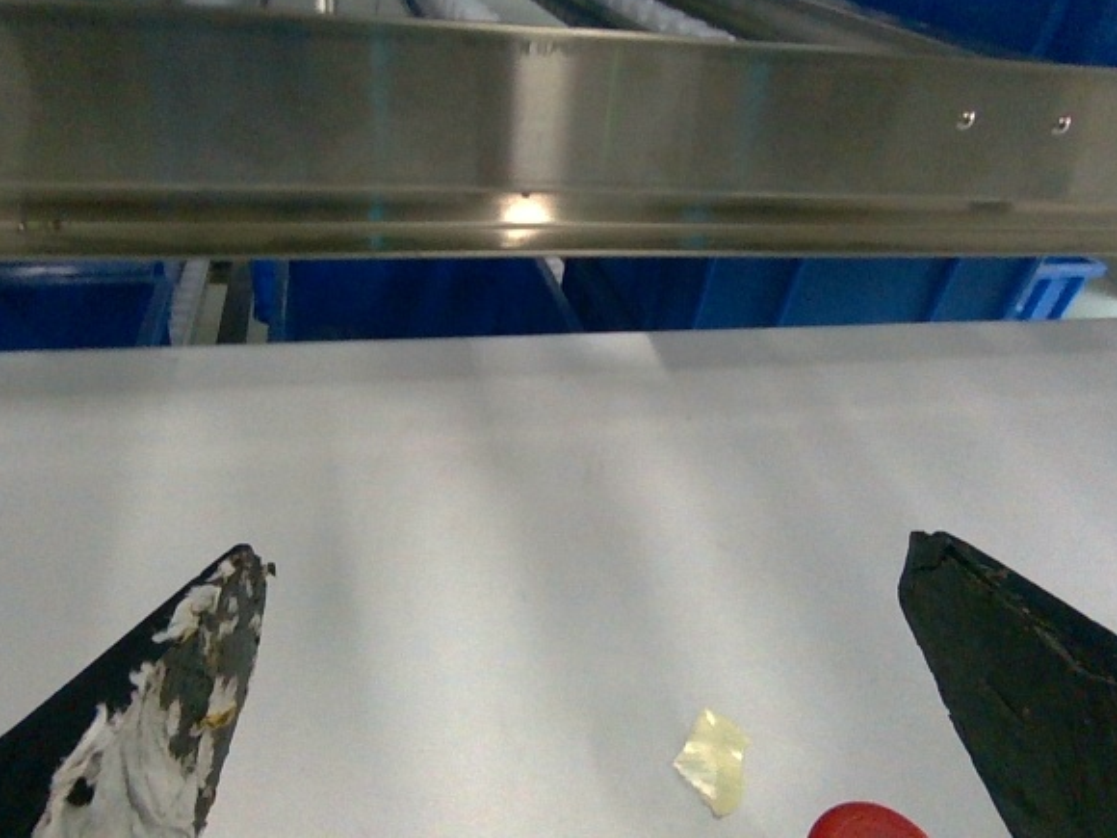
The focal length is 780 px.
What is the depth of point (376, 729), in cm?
27.9
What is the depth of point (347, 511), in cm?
34.6
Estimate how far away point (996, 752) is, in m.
0.087
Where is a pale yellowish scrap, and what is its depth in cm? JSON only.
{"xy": [709, 759], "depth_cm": 28.2}
